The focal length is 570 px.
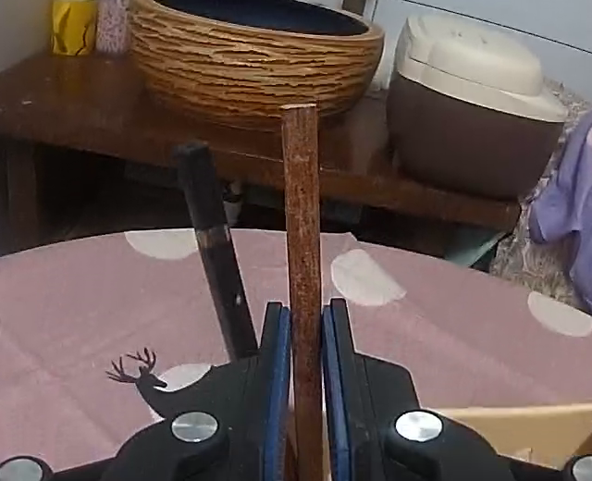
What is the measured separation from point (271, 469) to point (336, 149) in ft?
2.258

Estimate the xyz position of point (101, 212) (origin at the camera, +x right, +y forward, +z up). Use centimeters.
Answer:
(-34.6, 96.8, 4.5)

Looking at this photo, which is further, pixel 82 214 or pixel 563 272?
pixel 82 214

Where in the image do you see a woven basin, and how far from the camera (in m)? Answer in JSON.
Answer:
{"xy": [255, 55], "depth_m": 0.658}

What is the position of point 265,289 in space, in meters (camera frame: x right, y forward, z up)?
(-0.025, 0.455, -0.039)

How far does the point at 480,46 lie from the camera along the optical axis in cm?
61.4

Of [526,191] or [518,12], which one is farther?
[518,12]

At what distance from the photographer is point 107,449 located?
297 millimetres

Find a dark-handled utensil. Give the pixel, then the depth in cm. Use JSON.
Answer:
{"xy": [214, 236], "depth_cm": 13.2}

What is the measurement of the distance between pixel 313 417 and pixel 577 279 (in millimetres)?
694

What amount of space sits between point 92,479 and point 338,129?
0.763 m

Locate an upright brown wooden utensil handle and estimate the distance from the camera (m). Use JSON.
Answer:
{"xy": [302, 217], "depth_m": 0.118}

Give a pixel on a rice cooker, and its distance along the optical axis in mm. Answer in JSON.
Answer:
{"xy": [473, 106], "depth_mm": 614}

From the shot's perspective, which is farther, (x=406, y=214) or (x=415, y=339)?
(x=406, y=214)

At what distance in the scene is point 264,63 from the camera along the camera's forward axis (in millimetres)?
664

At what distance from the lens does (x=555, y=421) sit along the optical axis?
0.173m

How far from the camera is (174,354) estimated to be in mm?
375

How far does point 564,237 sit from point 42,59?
860 mm

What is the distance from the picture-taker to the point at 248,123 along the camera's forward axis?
2.388 feet

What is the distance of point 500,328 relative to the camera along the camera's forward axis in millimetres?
461

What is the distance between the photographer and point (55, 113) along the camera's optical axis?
0.684 m
